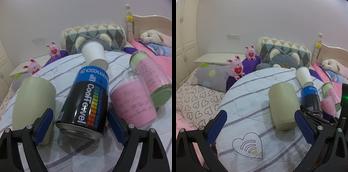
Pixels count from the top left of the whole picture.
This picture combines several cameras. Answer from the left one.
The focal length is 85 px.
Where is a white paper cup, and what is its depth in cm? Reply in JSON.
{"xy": [95, 55], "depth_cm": 19.6}
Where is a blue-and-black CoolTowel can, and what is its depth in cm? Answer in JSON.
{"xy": [86, 103], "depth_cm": 9.4}
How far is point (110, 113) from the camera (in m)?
0.098
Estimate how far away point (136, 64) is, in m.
0.154
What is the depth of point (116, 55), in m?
0.280
